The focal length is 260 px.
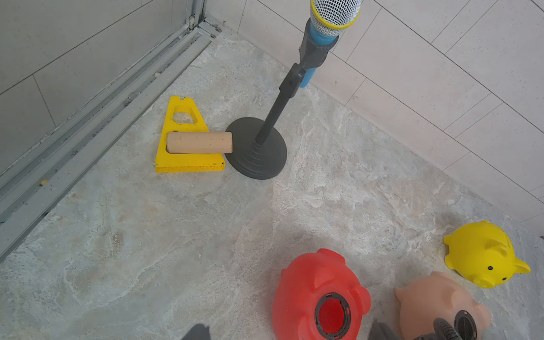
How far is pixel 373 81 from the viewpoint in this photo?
0.591 meters

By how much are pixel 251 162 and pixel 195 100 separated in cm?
14.1

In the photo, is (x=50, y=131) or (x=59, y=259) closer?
(x=59, y=259)

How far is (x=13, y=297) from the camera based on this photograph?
258mm

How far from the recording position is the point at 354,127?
586 millimetres

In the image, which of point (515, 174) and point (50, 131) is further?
point (515, 174)

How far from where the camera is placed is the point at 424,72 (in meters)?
0.545

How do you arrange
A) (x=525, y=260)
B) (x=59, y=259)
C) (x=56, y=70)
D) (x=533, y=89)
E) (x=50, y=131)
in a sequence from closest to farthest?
(x=59, y=259), (x=56, y=70), (x=50, y=131), (x=533, y=89), (x=525, y=260)

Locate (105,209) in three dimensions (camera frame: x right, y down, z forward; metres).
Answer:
(-0.194, 0.044, 0.322)

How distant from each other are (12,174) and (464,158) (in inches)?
34.00

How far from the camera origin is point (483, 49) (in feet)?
1.587

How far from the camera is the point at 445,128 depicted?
60.9 cm

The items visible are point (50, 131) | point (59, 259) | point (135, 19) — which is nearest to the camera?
point (59, 259)

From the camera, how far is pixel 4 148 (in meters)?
0.326

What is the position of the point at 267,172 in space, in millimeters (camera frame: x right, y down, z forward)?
(-6, 6, 421)

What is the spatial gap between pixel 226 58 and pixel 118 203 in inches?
13.05

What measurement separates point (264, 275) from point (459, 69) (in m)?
0.542

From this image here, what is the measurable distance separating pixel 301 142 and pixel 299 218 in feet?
0.487

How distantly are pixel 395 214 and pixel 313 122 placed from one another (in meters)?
0.239

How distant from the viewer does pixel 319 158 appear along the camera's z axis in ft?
1.622

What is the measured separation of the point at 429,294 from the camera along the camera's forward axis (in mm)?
347

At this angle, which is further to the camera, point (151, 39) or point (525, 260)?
point (525, 260)

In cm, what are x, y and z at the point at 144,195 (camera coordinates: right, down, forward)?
(-16.0, 3.1, 34.6)
